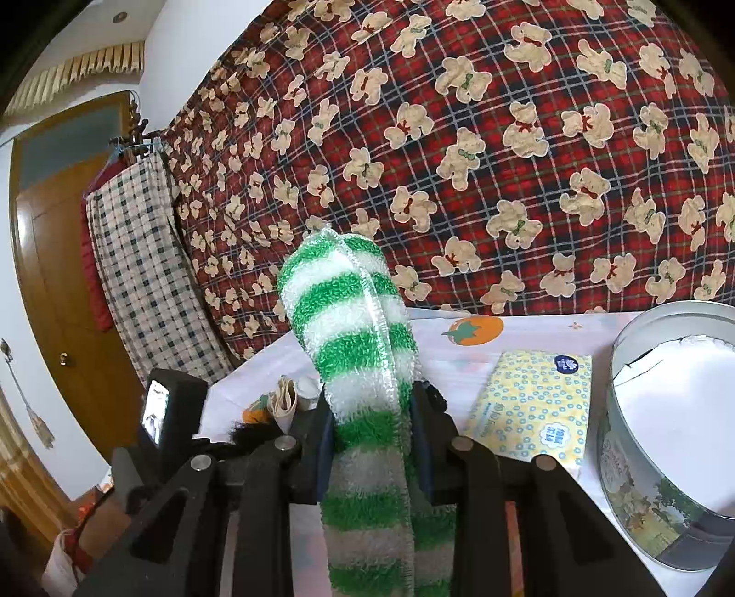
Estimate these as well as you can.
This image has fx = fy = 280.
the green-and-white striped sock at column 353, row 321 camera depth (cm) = 10.9
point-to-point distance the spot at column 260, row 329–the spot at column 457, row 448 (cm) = 87.4
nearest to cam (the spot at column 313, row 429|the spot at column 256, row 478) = spot at column 256, row 478
